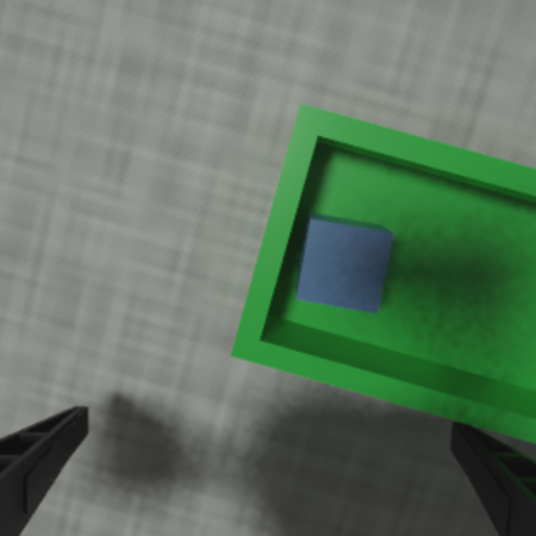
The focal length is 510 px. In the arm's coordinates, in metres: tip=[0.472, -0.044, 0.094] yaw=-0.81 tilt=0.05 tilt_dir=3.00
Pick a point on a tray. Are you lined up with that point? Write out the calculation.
Tray: at (485, 288)
Going straight down, the gripper lands at: (272, 402)
Gap right in the picture ≈ 0.065 m
Gap up in the picture ≈ 0.043 m
Picture right, in the arm's axes = (cos(yaw), sin(yaw)) = (cos(-0.81), sin(-0.81)) = (0.689, -0.724)
Picture up, in the arm's axes = (-sin(yaw), cos(yaw)) = (0.724, 0.689)
Move = gap right × picture right + gap up × picture up = 0.065 × (0.689, -0.724) + 0.043 × (0.724, 0.689) = (0.076, -0.017) m
New position = tip + move = (0.472, -0.044) + (0.076, -0.017) = (0.548, -0.061) m
Distance to move = √(0.076² + (-0.017)²) = 0.078 m
Lined up (within 0.02 m)? 0.078 ≥ 0.02, so no
